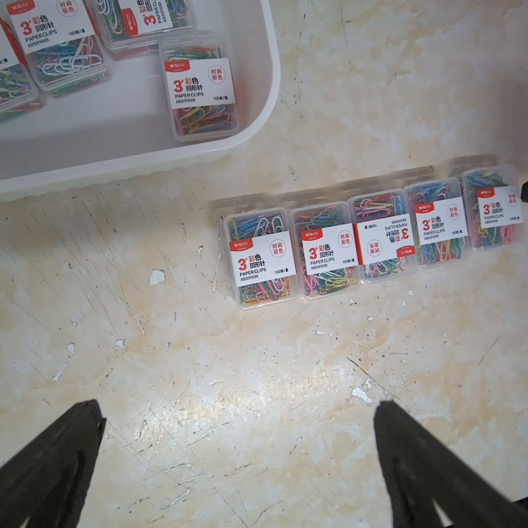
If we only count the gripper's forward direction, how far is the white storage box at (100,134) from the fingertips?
Around 179 millimeters to go.
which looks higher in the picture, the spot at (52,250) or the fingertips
In the picture, the spot at (52,250) appears higher than the fingertips.
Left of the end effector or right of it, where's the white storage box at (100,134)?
From what I can see, left.
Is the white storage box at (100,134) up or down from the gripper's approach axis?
Move the gripper up.
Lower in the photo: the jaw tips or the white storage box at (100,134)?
The jaw tips are lower in the photo.
